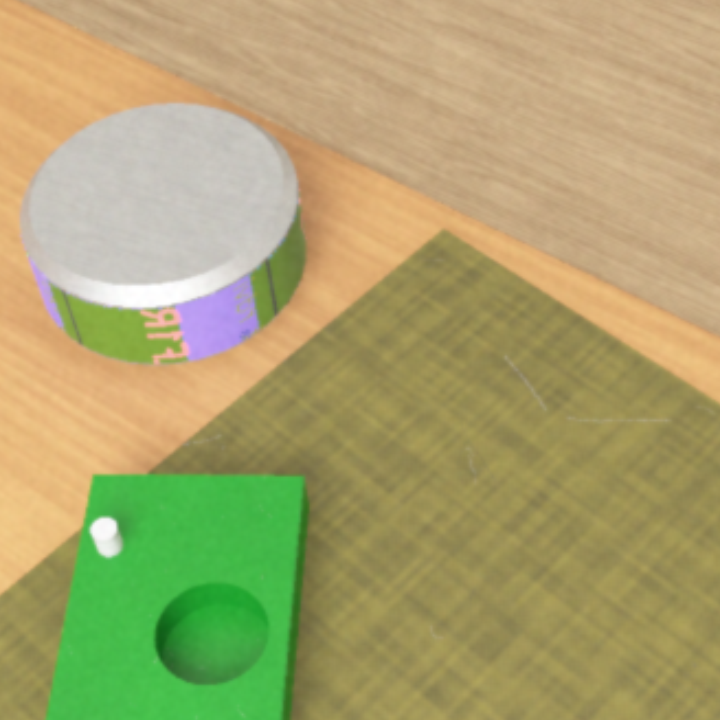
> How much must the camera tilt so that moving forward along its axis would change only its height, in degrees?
39 deg
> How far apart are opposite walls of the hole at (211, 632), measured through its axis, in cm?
2.9 centimetres
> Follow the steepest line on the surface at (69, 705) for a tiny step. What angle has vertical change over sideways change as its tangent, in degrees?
0 deg
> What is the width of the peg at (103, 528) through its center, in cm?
0.7 centimetres
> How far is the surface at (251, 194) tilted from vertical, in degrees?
90 deg
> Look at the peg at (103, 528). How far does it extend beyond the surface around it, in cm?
0.8 centimetres
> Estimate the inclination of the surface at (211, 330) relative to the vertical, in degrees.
0 deg
